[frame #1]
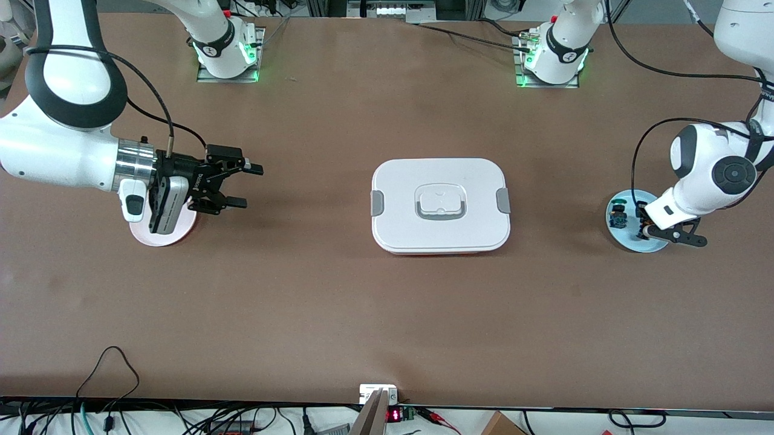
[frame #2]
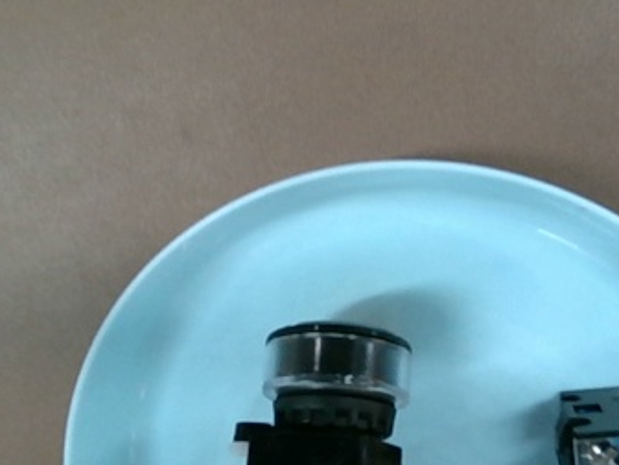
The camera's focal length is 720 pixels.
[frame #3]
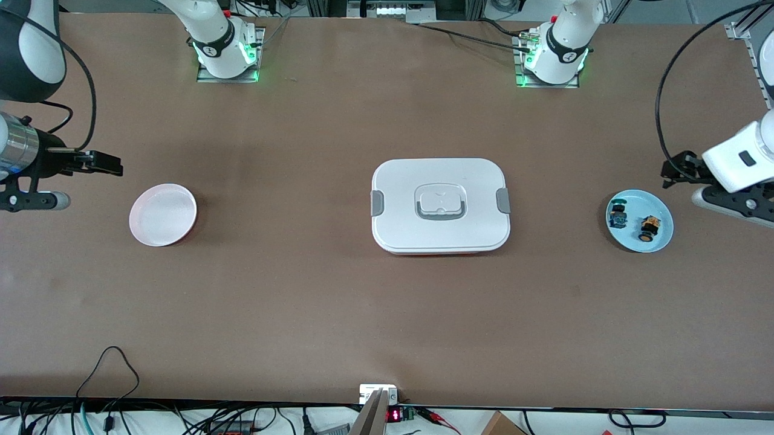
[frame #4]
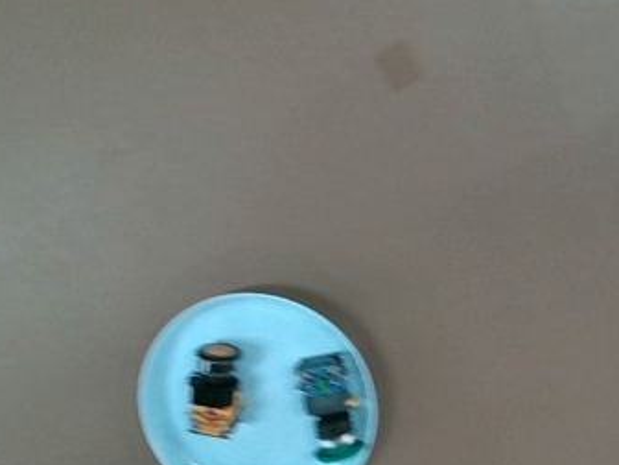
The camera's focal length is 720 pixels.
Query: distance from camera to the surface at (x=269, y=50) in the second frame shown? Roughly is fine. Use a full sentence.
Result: The camera depth at the surface at (x=269, y=50) in the second frame shown is 18 cm.
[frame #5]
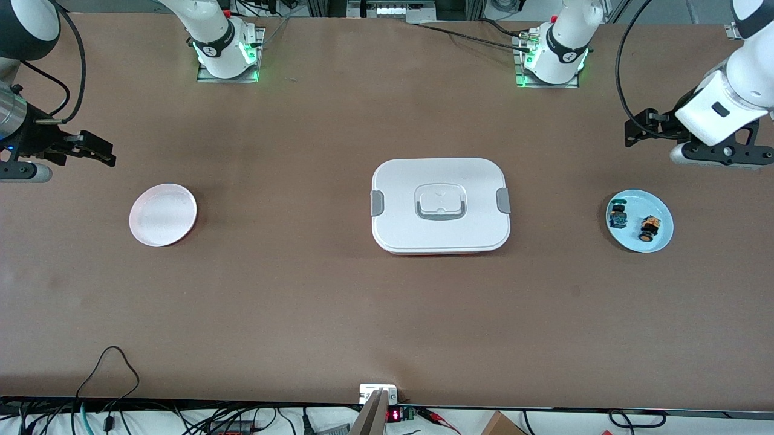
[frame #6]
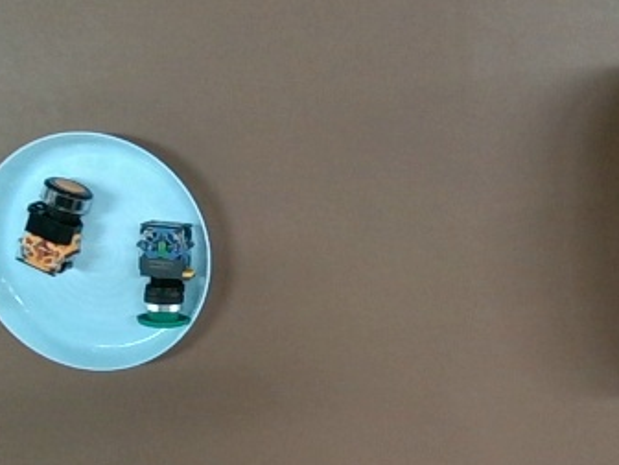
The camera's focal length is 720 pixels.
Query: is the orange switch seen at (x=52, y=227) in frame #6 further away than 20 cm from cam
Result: Yes.
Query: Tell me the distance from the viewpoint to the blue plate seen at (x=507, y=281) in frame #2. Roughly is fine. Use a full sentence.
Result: Judging by eye, the blue plate seen at (x=507, y=281) in frame #2 is 17 cm from the camera.
